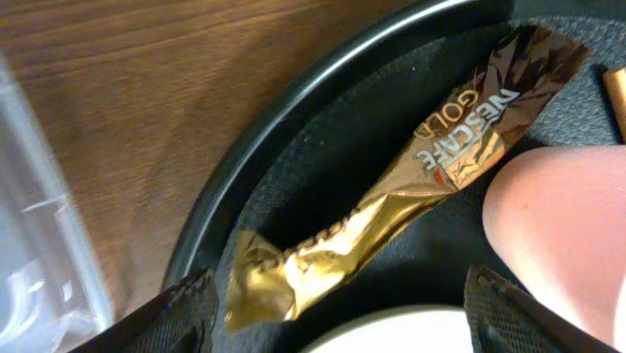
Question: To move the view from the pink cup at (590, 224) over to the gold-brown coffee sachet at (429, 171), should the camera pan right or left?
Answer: Left.

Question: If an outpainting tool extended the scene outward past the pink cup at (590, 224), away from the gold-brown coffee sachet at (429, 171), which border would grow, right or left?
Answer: Right.

